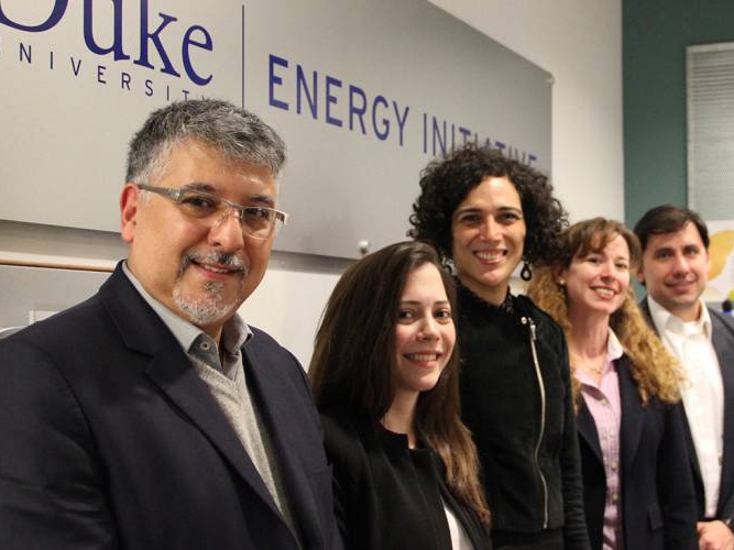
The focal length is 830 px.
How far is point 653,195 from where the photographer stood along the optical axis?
3.99 meters

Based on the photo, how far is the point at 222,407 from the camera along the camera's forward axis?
3.83 feet

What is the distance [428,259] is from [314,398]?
14.4 inches

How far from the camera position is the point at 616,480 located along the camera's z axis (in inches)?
88.9

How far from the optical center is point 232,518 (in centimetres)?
106

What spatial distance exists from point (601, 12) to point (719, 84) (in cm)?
64

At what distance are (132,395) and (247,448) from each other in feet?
0.66

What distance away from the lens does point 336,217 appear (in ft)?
6.85

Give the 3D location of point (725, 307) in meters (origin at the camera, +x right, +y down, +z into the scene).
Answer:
(1.62, 0.15, 3.79)

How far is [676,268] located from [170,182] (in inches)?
81.6

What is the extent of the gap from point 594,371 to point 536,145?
3.40ft

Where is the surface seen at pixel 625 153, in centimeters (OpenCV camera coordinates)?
(125, -59, 405)

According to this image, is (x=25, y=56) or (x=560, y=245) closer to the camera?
(x=25, y=56)

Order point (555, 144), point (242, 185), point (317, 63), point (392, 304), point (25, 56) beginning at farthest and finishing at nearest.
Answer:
point (555, 144), point (317, 63), point (392, 304), point (25, 56), point (242, 185)

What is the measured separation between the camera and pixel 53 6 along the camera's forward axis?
140 centimetres

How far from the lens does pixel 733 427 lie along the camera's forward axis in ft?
8.78

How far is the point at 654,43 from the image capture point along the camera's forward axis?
13.1 feet

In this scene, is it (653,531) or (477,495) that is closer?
(477,495)

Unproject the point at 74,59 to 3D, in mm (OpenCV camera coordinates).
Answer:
(-506, -372, 1435)

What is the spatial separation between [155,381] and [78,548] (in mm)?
229

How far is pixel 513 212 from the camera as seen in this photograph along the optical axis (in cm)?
199

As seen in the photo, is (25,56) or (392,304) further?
(392,304)

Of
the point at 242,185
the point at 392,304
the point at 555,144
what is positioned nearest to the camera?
the point at 242,185
